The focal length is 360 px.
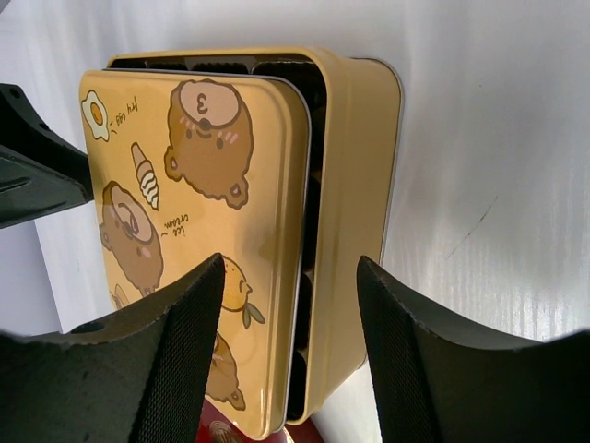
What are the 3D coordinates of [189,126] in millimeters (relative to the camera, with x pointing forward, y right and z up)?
(161, -48, 42)

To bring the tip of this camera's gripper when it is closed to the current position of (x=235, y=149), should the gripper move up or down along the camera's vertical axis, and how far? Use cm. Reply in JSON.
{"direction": "up", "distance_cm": 4.7}

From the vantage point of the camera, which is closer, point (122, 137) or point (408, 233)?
point (408, 233)

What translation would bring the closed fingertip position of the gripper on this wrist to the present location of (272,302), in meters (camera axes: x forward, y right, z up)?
(0.003, -0.007, -0.016)

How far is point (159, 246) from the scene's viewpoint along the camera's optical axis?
20.4 centimetres

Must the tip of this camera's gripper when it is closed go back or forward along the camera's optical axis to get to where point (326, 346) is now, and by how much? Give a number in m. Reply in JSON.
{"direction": "forward", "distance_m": 0.026}

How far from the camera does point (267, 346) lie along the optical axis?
0.161m

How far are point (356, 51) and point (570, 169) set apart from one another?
0.347ft

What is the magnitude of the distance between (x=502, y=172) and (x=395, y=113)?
0.052 meters

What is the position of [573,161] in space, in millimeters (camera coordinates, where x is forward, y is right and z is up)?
(130, 101, 22)

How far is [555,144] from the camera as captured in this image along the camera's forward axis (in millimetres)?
133

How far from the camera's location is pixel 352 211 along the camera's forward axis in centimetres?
16.1

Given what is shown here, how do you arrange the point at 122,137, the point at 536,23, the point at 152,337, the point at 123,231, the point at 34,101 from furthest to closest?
1. the point at 34,101
2. the point at 123,231
3. the point at 122,137
4. the point at 536,23
5. the point at 152,337

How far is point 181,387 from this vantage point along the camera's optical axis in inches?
3.61

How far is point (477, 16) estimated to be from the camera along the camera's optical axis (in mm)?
140

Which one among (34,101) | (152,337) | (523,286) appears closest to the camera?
(152,337)

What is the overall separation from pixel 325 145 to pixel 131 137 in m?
0.120

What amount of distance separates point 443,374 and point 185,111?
144 millimetres

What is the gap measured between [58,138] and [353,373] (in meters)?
0.269

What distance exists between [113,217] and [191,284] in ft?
0.518

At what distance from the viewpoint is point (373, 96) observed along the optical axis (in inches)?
5.87

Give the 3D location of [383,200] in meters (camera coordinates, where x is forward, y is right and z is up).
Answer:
(0.178, 0.043, 0.010)

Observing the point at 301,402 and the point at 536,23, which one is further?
the point at 301,402

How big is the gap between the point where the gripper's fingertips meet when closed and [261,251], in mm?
13

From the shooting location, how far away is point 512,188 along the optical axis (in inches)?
5.71

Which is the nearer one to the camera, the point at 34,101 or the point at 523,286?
the point at 523,286

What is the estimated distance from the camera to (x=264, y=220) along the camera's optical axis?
14.4 cm
